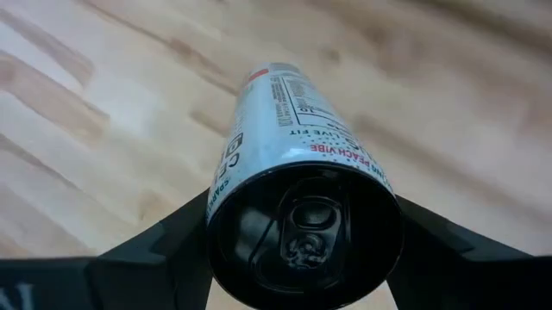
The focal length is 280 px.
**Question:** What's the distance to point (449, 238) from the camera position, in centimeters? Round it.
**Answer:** 7 cm

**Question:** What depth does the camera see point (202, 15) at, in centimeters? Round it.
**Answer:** 31 cm

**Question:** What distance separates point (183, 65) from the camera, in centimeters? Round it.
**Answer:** 30 cm

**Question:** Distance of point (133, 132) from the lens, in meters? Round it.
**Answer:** 0.31 m

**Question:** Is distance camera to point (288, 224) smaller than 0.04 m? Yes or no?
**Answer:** No

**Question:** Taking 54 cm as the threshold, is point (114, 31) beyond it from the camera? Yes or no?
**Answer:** No

